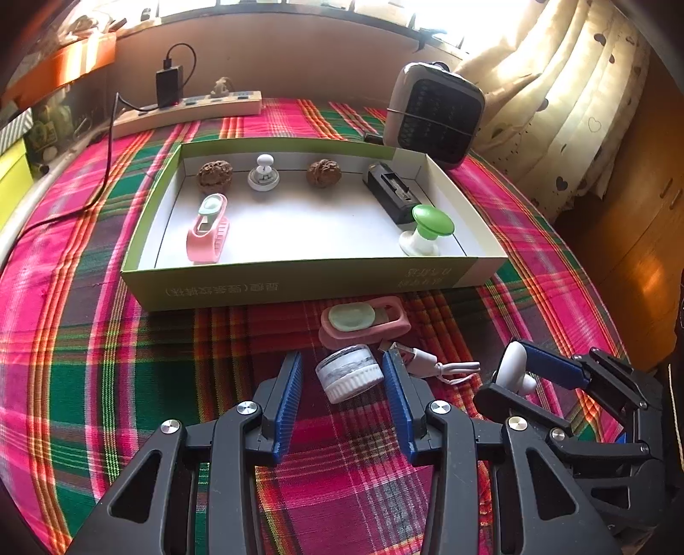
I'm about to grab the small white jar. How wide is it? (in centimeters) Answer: Around 2.6 cm across.
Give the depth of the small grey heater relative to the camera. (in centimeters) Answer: About 24.2 cm.
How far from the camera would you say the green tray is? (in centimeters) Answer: Maybe 12.9 cm.
